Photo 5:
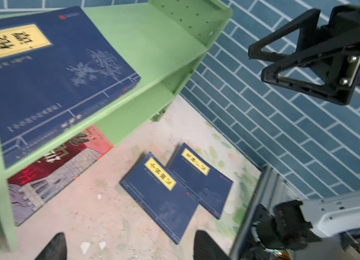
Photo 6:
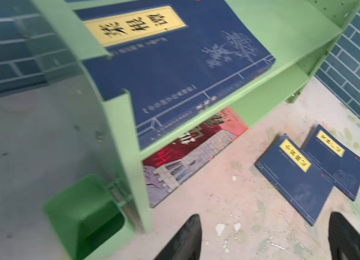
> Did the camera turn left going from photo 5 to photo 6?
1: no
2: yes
2
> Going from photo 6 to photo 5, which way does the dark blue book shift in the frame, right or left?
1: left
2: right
1
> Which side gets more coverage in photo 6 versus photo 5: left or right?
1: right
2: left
2
